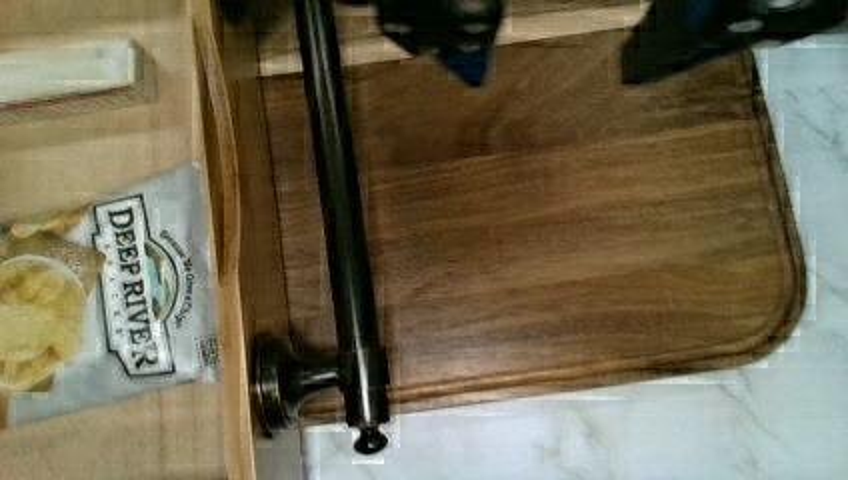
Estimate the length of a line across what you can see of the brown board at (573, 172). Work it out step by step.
Physical size ≈ 21.9 cm
Edges: (555, 40), (604, 383)
Apparent size = √((604 − 555)² + (383 − 40)²) = 346 px
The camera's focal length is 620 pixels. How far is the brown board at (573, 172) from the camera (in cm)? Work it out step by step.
Distance from the camera = focal length × physical size ÷ apparent size = 620 × 21.9 ÷ 346 = 39.2 cm
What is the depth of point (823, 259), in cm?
37.8
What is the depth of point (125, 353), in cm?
32.4
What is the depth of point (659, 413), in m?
0.37
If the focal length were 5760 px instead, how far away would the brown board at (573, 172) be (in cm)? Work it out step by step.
Distance from the camera = focal length × physical size ÷ apparent size = 5760 × 21.9 ÷ 346 = 364.6 cm
